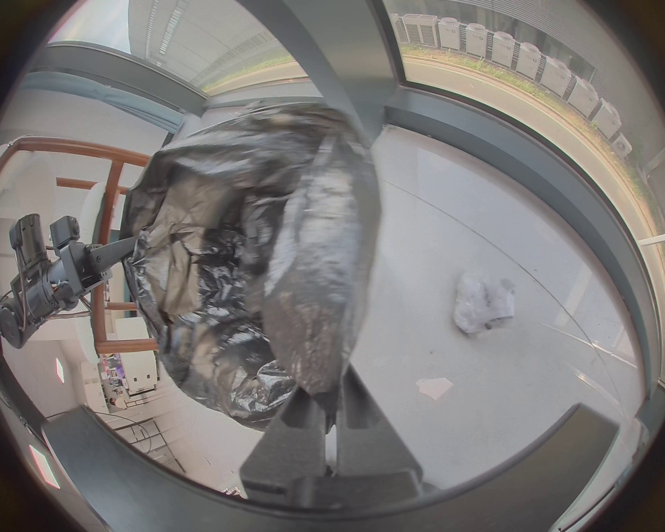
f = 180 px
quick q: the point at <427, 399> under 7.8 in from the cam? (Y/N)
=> N
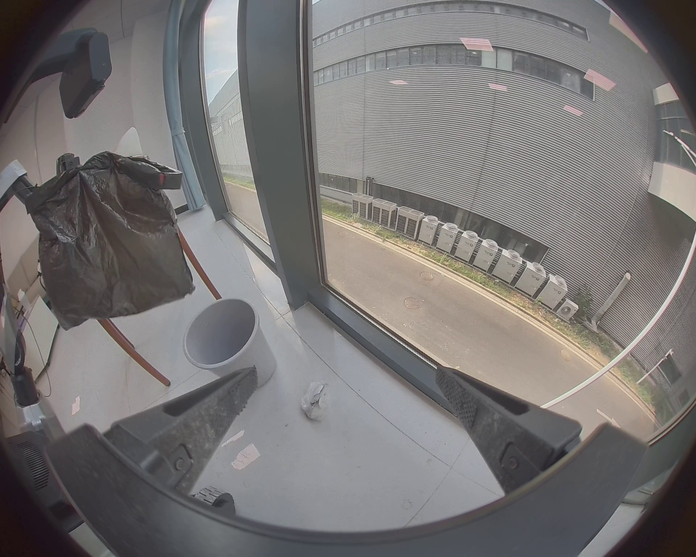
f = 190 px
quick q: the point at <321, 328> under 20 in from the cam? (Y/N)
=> N
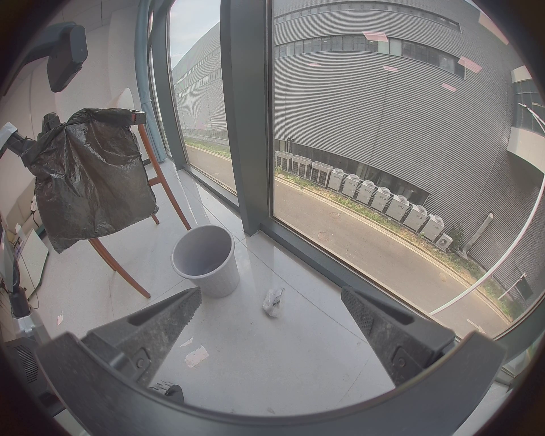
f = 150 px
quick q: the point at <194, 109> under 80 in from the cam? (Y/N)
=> Y
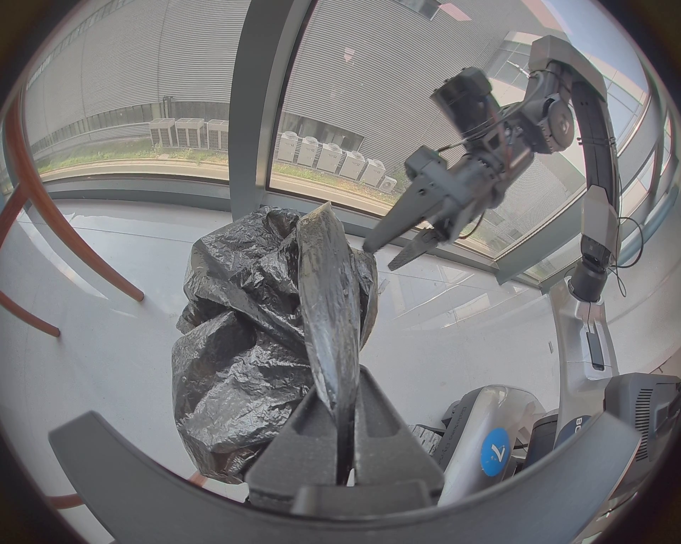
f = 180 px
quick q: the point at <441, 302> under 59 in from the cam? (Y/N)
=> Y
